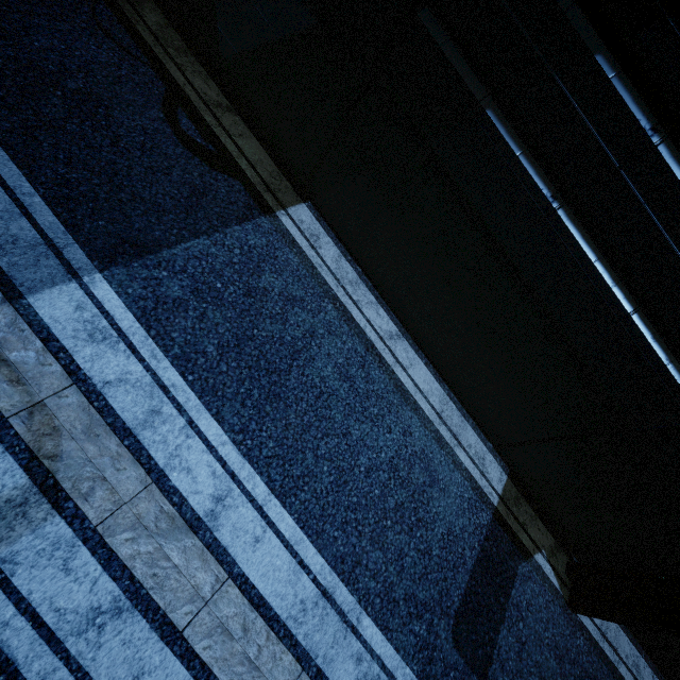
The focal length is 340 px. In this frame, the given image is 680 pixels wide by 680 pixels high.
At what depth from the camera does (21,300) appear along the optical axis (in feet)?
11.3

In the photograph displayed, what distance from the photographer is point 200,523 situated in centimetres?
356

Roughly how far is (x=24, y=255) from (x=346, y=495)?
4.61m

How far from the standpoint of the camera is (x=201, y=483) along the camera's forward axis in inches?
145

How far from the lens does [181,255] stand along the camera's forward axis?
451 centimetres

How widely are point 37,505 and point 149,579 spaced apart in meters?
1.18

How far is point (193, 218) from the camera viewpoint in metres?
4.82

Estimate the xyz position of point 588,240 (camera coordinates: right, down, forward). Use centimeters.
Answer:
(284, -114, 390)

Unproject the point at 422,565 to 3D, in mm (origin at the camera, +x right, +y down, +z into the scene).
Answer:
(1148, 3149, 4742)

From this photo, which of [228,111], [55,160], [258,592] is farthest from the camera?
[228,111]

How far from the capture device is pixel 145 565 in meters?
3.17

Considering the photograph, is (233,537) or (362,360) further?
(362,360)

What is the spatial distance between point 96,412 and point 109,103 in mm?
4340

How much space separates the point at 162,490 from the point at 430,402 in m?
4.29

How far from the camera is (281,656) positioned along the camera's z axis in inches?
137

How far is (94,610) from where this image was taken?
290 centimetres

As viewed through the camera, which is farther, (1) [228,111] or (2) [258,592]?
(1) [228,111]

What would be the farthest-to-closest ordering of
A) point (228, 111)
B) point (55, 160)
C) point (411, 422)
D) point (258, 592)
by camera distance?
point (228, 111), point (411, 422), point (55, 160), point (258, 592)

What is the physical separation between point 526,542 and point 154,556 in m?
5.98

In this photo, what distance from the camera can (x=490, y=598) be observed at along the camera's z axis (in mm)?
5160

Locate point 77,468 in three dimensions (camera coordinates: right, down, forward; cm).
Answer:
(-245, 119, 316)

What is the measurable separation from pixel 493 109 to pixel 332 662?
6.39 m
